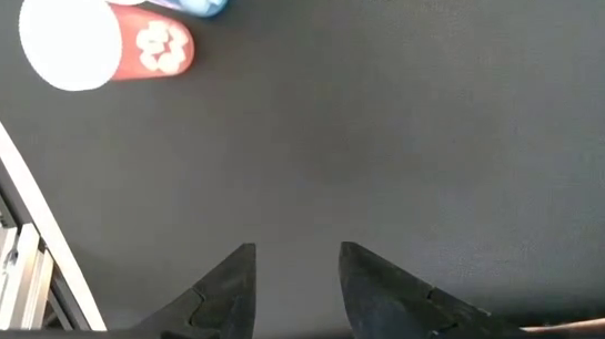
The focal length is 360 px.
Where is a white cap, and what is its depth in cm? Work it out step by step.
Location: (69, 28)
Edges: (21, 42), (121, 42)
Apparent span = 121 - 21 = 100 px
Physical span ~ 2.7 cm
Depth = focal length * physical span / apparent span = 360 * 2.7 / 100 = 9.7 cm
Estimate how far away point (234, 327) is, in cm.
6.8
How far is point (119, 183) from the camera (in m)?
0.179
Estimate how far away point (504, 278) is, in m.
0.151
